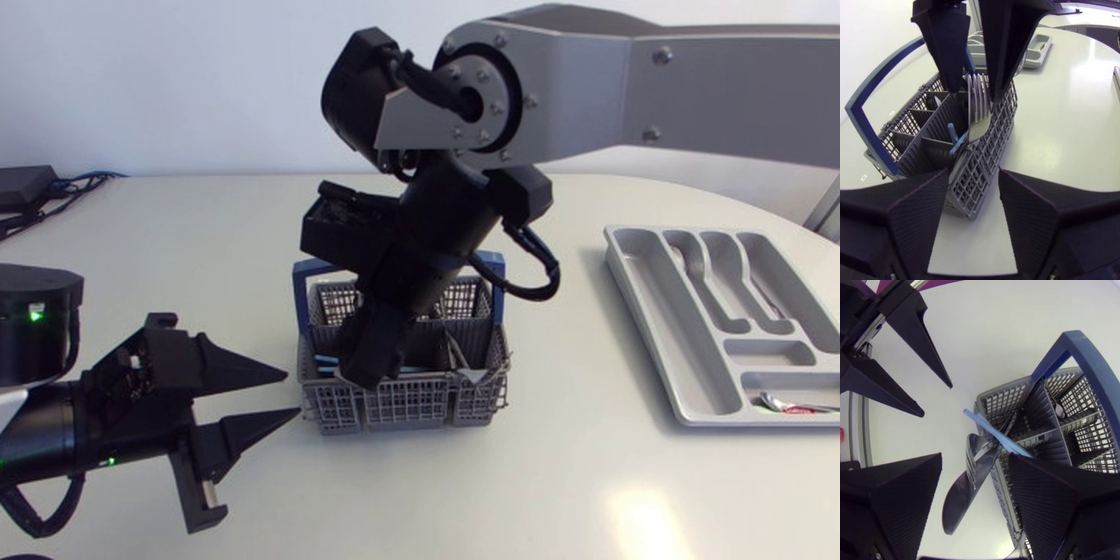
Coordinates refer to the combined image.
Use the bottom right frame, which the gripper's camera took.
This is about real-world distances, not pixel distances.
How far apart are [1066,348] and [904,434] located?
28.9 centimetres

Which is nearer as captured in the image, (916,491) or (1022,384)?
(916,491)

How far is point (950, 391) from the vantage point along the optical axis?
1.035ft

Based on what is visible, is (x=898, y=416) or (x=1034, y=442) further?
(x=898, y=416)

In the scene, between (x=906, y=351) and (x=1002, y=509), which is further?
(x=906, y=351)

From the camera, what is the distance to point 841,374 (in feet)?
0.34

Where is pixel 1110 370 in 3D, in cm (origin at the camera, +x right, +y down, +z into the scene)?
(8.0, -2.9, 8.3)

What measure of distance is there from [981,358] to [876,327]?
0.23 metres

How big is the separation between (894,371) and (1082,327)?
0.45 meters

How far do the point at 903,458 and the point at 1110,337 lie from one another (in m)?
0.56

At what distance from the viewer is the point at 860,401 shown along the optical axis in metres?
0.29

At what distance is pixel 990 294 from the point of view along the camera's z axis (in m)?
0.37

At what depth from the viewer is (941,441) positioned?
0.30 metres

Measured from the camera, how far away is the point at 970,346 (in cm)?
33.5

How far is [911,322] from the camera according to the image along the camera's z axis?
0.340 feet

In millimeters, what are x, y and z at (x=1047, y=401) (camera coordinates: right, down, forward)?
(75, -20, 185)

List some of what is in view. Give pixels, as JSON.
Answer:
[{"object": "silver fork", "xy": [970, 463]}]

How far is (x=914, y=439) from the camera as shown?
0.982 ft
